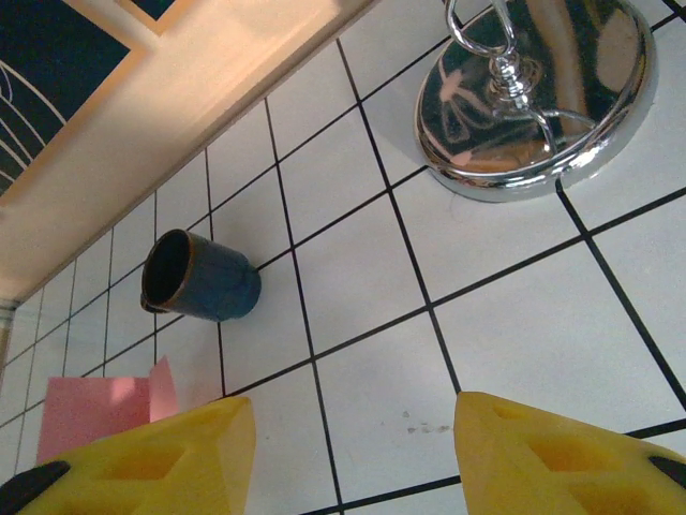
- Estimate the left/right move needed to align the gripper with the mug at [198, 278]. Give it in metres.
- Estimate: 0.110 metres to the left.
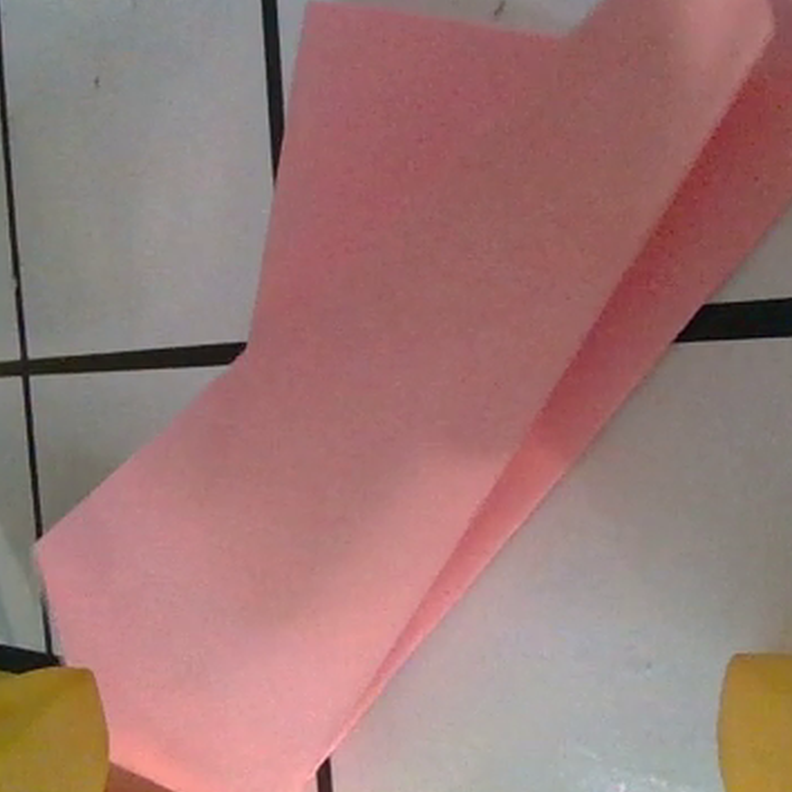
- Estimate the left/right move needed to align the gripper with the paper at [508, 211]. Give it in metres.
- Estimate: 0.013 metres to the right.
